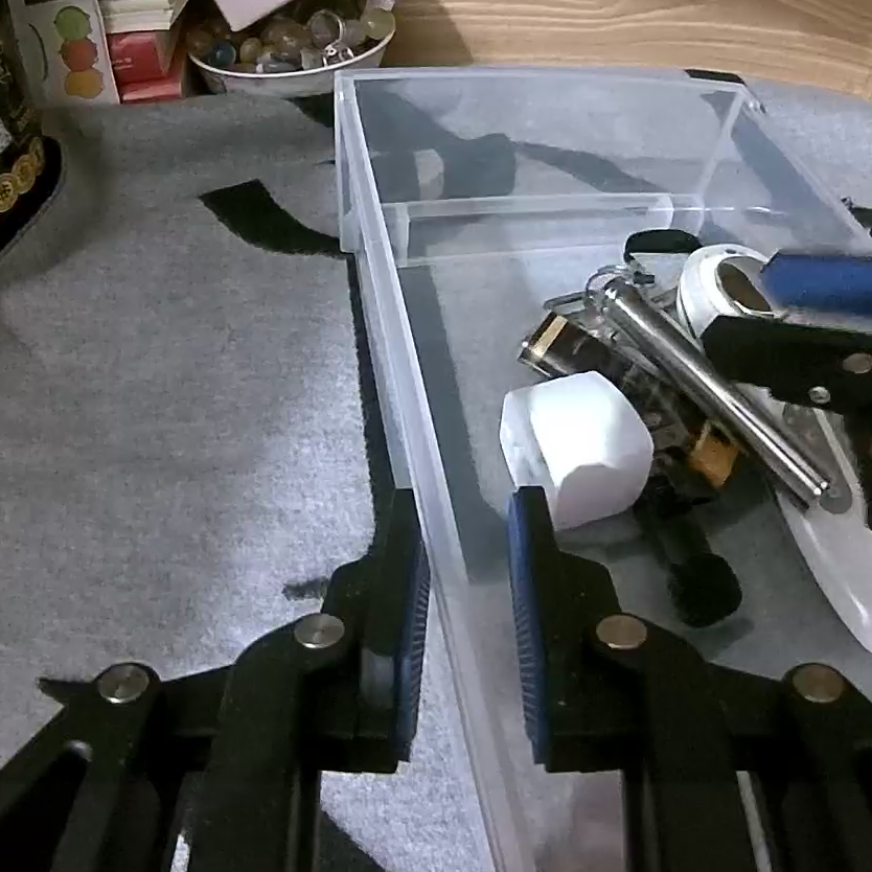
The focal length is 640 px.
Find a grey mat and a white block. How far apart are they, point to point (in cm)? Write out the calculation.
Grey mat: pixel (137, 404), depth ≈ 19.2 cm
White block: pixel (576, 445), depth ≈ 15.8 cm
Gap in the image plane ≈ 13.7 cm
Depth gap = 19.2 - 15.8 = 3.4 cm
Total distance = sqrt(gap in the image plane^2 + depth gap^2) = sqrt(13.7^2 + 3.4^2) = 14.1 cm
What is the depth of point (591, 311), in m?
0.222
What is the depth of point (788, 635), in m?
0.165
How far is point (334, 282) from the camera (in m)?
0.234
